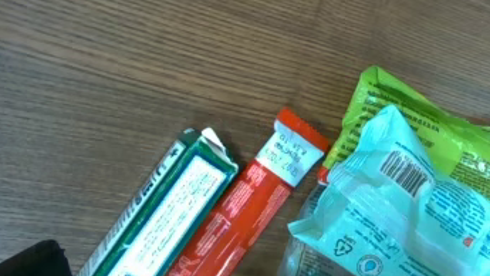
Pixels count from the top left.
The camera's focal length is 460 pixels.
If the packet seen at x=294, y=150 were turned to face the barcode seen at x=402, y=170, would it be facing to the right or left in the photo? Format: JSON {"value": "right"}
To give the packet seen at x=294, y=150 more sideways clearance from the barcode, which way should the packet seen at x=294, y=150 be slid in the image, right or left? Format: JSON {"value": "left"}
